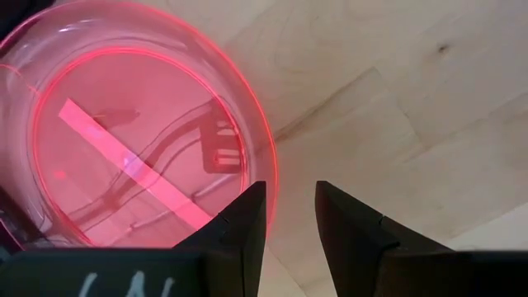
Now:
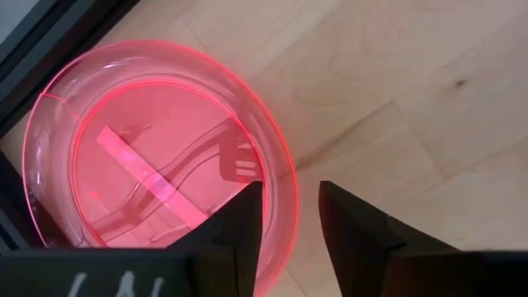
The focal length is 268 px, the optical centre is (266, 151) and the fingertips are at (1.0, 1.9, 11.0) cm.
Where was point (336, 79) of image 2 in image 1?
[315, 45]
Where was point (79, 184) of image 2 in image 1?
[42, 164]
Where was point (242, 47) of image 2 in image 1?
[217, 10]
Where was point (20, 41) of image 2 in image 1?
out of view
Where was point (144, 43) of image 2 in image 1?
[105, 2]
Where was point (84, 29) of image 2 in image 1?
out of view
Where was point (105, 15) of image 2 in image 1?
out of view
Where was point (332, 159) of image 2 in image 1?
[312, 130]
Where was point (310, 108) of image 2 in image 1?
[289, 77]
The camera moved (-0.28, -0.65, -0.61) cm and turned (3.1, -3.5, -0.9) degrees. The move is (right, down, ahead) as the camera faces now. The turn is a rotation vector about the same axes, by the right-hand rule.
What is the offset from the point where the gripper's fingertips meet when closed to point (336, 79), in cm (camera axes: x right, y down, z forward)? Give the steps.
Same point in image 1: (315, 45)
Lens distortion: small
With the camera's turn undone = (315, 45) rotated by (-3.1, 3.5, 0.9) degrees = (333, 61)
Shift in y = 61 - 79 = -18 px
Pixels from centre = 61 - 151 = -90 px
Depth = (focal length · move down - pixels from centre · move ahead) / shift = (268 · (-0.65) - (-90) · (-0.61)) / (-18) = (-174.2 - 54.9) / (-18) = -229.1 / (-18) = 12.7 cm
Right of the camera = (x - centre x) · depth / focal length = (336 - 266) · 12.7 / 268 = 3.3 cm
Down from the camera = (y - centre y) · depth / focal length = (79 - 151) · 12.7 / 268 = -3.4 cm
Offset = (right, down, depth) - fingertips = (3.3, -3.4, 12.7) - (1.0, 1.9, 11.0) = (2.3, -5.3, 1.7) cm
Would closing now pinch that exact spot? no
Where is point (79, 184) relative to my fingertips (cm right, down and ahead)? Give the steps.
Same point in image 1: (42, 164)
Lens distortion: small, but there's too little parallax to triangulate reliably
Depth ≈ 15.9 cm
Right of the camera = (x - centre x) · depth / focal length = (79 - 266) · 15.9 / 268 = -11.1 cm
Down from the camera = (y - centre y) · depth / focal length = (184 - 151) · 15.9 / 268 = 2.0 cm
Offset = (right, down, depth) - fingertips = (-11.1, 2.0, 15.9) - (1.0, 1.9, 11.0) = (-12.1, 0.1, 4.9) cm
Would closing now pinch that exact spot? no
